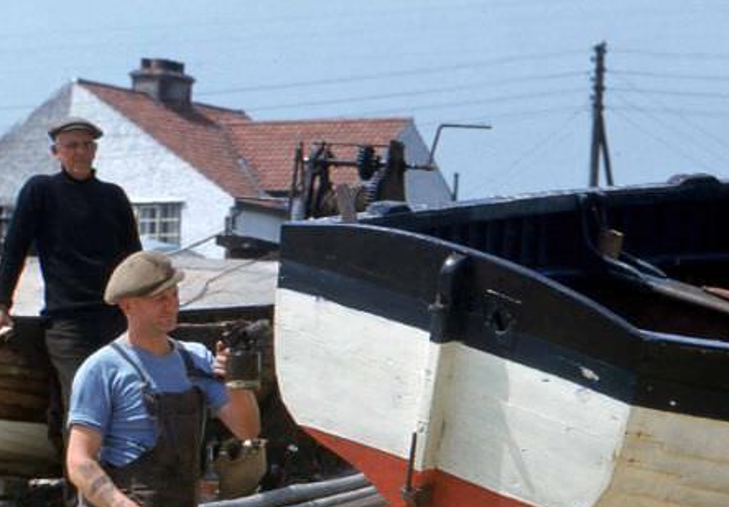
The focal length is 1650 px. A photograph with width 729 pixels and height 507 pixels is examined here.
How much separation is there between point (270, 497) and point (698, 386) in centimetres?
412

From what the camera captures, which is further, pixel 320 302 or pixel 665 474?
pixel 320 302

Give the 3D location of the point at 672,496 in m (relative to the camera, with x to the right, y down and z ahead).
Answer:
(0.84, 0.66, 4.51)

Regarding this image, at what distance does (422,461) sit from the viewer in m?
4.90

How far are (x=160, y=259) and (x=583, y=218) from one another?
2.21 metres

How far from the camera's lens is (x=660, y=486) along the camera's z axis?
4478mm

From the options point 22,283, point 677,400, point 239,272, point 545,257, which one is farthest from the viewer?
point 22,283

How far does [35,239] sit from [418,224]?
8.14ft

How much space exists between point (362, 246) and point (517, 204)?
4.60 feet

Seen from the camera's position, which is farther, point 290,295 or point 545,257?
point 545,257

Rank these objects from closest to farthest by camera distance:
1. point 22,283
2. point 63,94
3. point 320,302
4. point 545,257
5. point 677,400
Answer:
point 677,400, point 320,302, point 545,257, point 22,283, point 63,94

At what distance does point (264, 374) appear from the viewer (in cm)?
911

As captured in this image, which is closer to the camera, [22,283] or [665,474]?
[665,474]

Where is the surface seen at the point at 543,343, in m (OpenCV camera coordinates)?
(0.50, 0.25, 4.58)

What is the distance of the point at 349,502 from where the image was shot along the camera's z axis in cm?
808

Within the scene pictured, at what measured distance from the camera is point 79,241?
24.8 ft

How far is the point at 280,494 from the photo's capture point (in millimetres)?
8258

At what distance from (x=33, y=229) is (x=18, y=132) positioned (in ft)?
124

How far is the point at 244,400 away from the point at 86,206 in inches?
97.6

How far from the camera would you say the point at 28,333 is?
8221mm

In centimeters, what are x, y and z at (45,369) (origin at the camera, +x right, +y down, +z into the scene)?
(-163, 59, 834)

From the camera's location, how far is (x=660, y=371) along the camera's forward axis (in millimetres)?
4354

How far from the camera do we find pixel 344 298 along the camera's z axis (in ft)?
17.1
